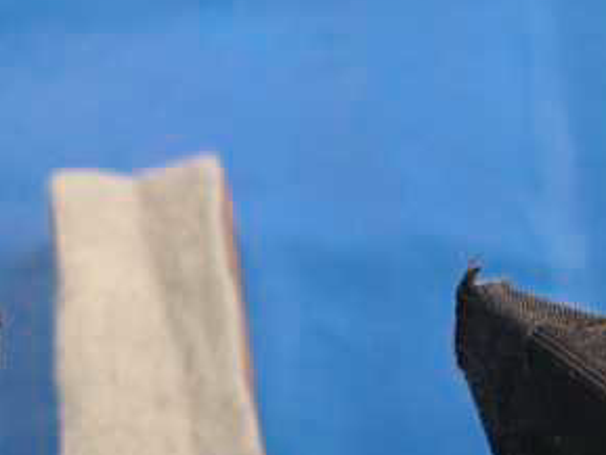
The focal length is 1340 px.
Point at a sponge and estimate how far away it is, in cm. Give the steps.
Position in the image: (154, 338)
Edge pixels: (56, 352), (246, 331)
Span in the image = sqrt((246 - 56)**2 + (352 - 331)**2) = 191 px
Physical span ~ 5.2 cm
Distance = focal length * physical span / span in the image = 1340 * 5.2 / 191 = 36.5 cm
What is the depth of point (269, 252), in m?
0.41
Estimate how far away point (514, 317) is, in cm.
14.3
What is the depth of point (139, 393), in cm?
35.5
